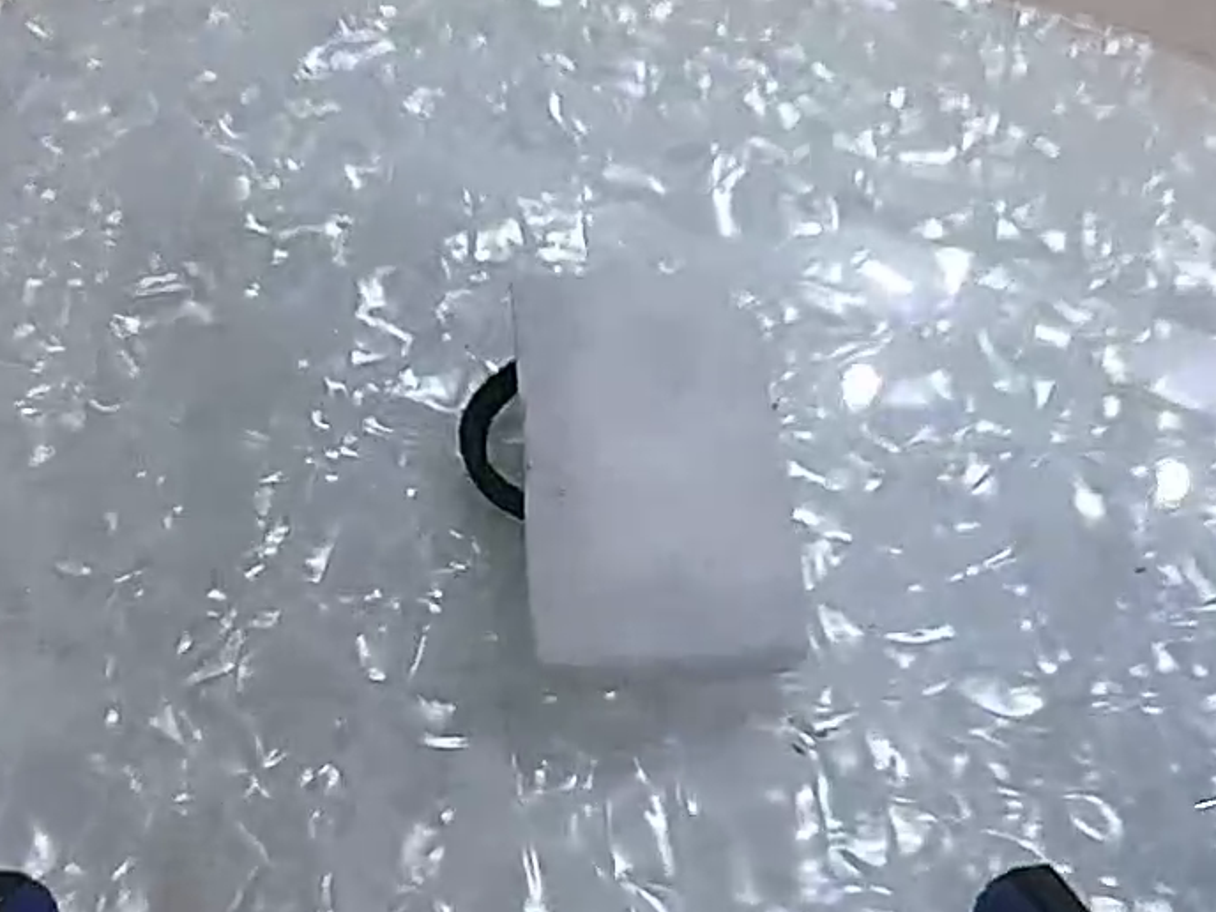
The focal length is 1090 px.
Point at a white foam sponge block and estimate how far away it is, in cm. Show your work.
Position in the image: (656, 476)
Edges: (524, 477), (785, 465)
Size in the image = √((785 − 524)² + (477 − 465)²) = 261 px
Actual size ≈ 5.6 cm
Distance = focal length × actual size / size in the image = 1090 × 5.6 / 261 = 23.4 cm
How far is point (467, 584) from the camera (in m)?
0.25
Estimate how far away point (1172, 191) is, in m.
0.29
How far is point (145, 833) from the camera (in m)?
0.23
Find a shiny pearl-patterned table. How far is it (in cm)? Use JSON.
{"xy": [250, 158], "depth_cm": 31.8}
